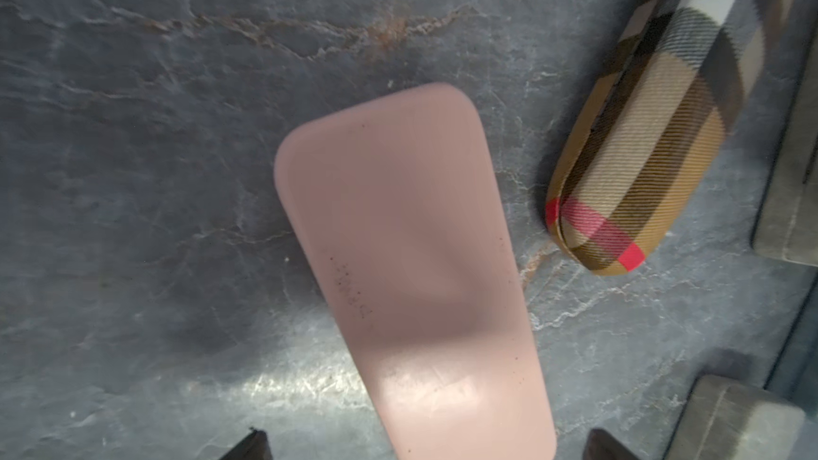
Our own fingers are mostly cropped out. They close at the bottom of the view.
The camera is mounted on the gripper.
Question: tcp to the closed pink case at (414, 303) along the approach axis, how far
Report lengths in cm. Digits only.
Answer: 2.8

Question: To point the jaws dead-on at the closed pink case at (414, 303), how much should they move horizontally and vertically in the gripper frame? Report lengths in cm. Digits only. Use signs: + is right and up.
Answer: -0.2, 3.0

